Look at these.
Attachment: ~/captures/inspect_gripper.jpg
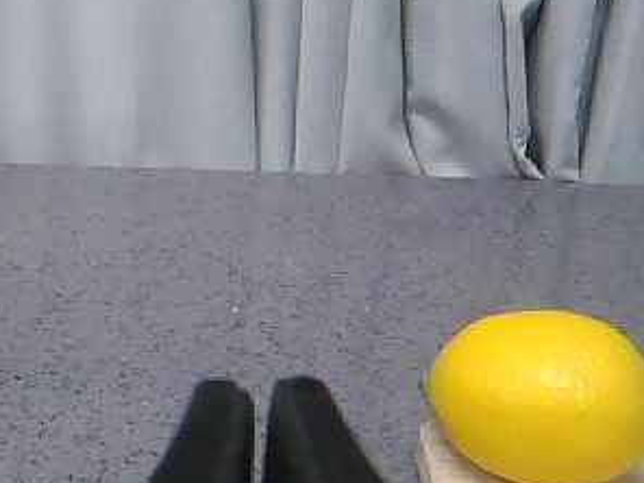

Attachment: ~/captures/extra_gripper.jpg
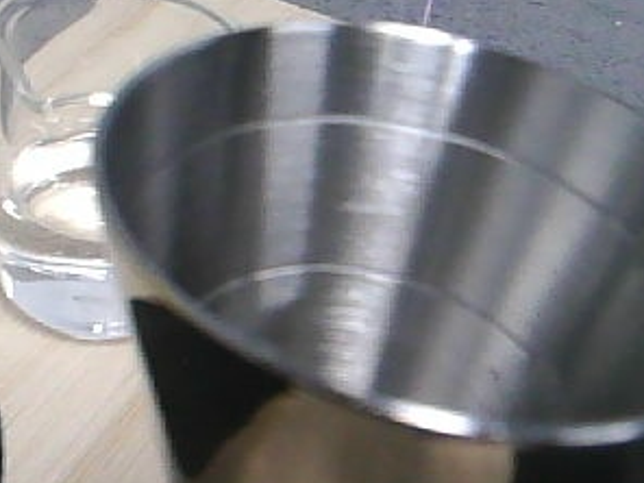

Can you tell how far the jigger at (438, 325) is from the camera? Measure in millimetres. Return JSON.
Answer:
{"estimate_mm": 115}
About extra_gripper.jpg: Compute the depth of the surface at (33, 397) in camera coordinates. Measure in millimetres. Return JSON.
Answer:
{"estimate_mm": 207}
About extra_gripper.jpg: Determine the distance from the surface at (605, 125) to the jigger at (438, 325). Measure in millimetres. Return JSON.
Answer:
{"estimate_mm": 29}
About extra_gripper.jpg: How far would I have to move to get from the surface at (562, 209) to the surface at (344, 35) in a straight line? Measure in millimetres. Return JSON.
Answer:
{"estimate_mm": 27}
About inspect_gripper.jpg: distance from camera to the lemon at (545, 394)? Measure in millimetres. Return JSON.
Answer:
{"estimate_mm": 402}
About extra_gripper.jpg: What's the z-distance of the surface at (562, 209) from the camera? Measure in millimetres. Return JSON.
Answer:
{"estimate_mm": 104}
